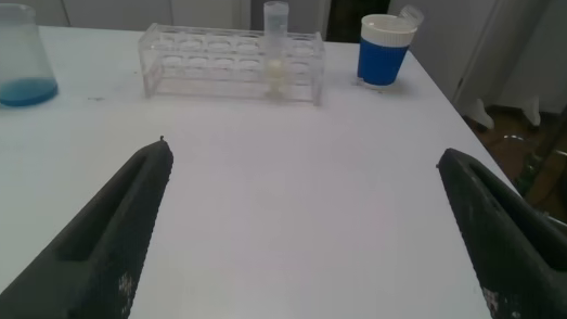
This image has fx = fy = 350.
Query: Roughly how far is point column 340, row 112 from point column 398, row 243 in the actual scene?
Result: about 8.6 in
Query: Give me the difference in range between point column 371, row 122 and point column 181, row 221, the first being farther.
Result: about 6.0 in
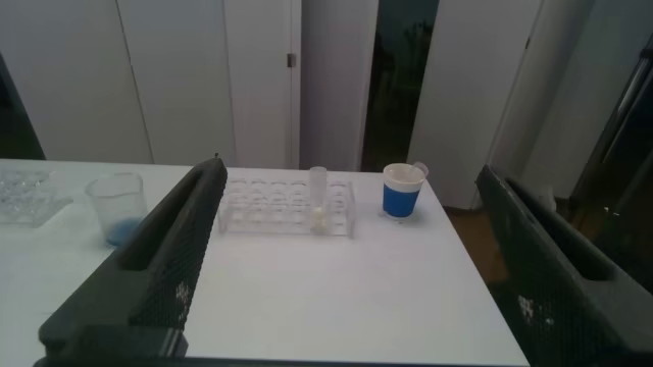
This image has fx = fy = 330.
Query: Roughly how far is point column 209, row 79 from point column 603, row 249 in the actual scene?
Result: about 72.3 in
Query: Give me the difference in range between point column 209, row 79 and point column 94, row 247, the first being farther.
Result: about 33.3 in
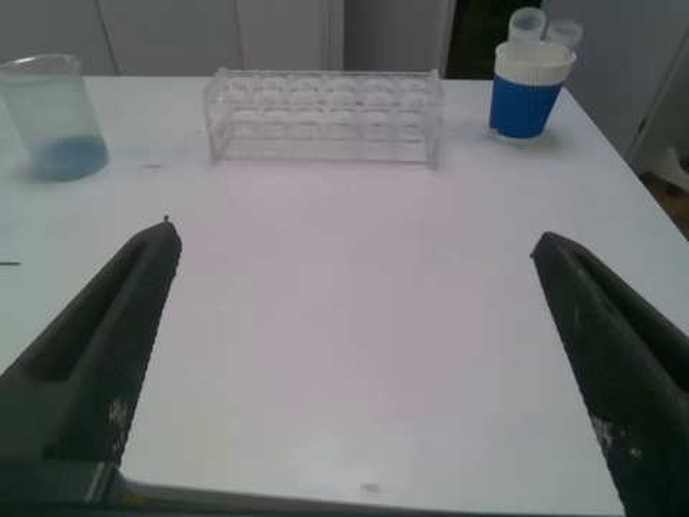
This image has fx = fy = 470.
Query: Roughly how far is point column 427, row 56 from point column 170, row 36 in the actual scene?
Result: about 29.3 in
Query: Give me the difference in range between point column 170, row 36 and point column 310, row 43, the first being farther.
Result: about 9.0 in
